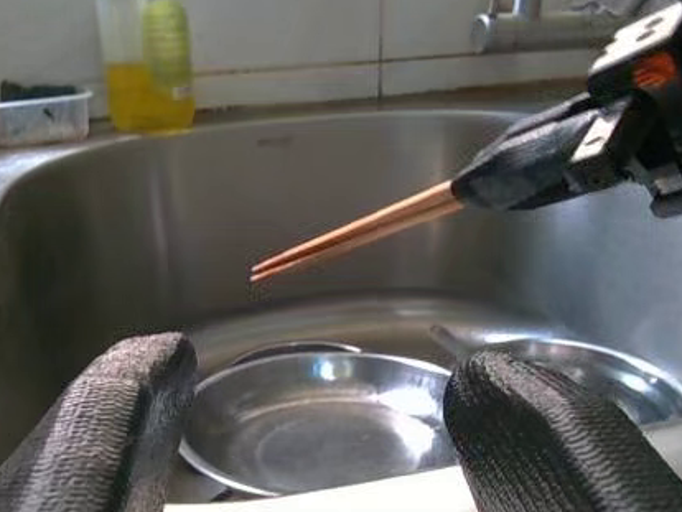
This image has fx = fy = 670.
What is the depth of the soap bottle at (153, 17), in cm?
51.4
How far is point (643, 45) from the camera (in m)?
0.211
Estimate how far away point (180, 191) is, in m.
0.545
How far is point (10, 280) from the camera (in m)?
0.352
